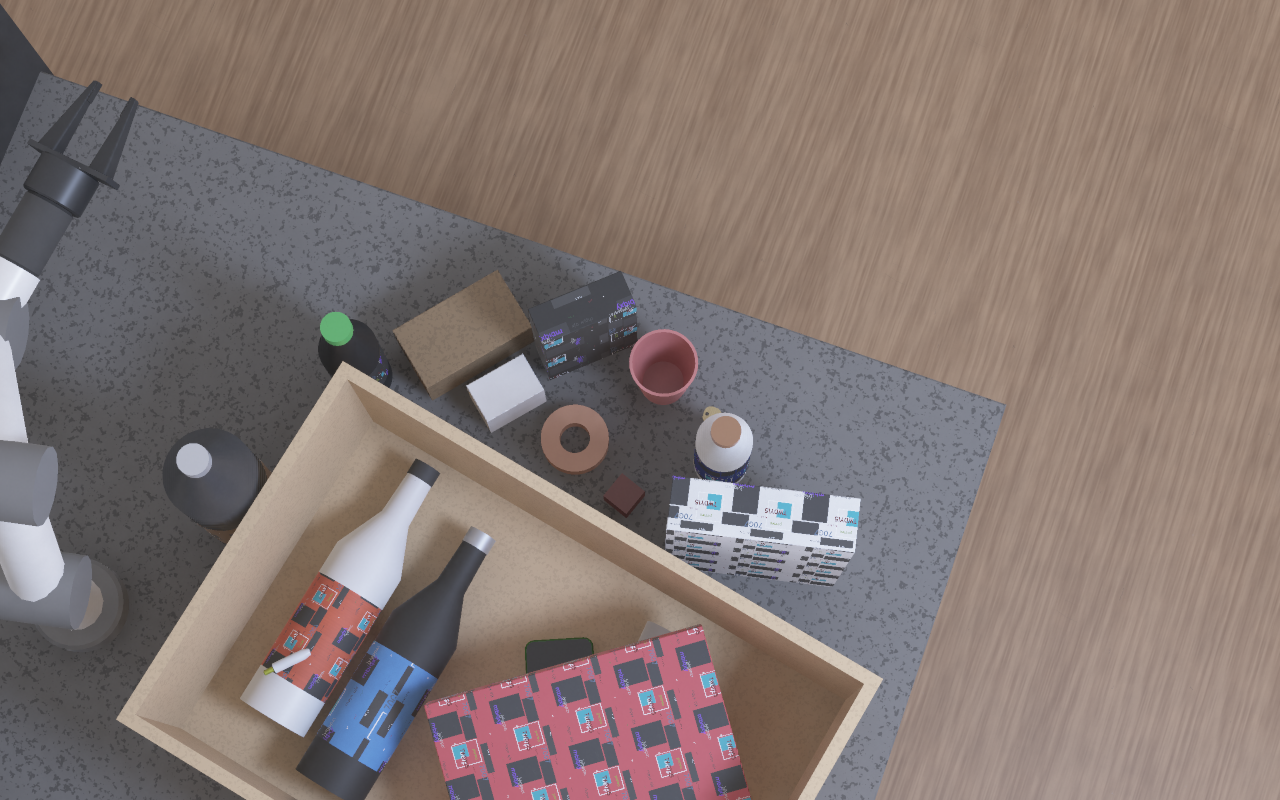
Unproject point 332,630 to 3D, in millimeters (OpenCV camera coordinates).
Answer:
(-309, 232, 2347)

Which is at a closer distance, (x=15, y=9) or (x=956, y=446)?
(x=956, y=446)

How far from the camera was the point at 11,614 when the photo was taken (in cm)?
223.5

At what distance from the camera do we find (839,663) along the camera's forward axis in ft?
7.20

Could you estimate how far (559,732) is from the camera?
2.28m

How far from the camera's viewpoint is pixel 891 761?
3.12 meters

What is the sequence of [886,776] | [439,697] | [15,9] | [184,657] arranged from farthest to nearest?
[15,9] → [886,776] → [439,697] → [184,657]

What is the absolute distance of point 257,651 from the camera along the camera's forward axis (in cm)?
241.7

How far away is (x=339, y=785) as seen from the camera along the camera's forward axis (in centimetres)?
231.7

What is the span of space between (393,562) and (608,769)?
1.015 ft

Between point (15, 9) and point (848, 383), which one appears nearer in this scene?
point (848, 383)

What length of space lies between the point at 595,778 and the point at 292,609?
1.251 ft

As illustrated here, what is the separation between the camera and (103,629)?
239.0 cm

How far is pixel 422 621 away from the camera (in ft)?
7.71

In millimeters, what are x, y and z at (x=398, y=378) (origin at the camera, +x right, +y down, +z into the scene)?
(-256, -23, 2477)

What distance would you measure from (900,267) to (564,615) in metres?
1.02

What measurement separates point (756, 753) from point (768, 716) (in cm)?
4.0

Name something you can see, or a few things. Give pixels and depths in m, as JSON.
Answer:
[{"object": "box", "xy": [506, 393], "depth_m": 2.410}]
